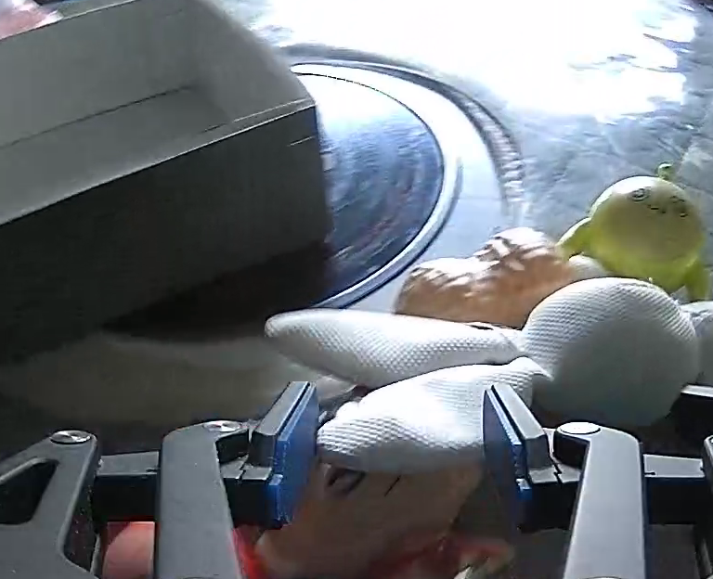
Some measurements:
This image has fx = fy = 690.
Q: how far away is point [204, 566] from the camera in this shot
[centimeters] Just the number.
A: 7.0
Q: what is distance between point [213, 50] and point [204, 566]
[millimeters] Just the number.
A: 354
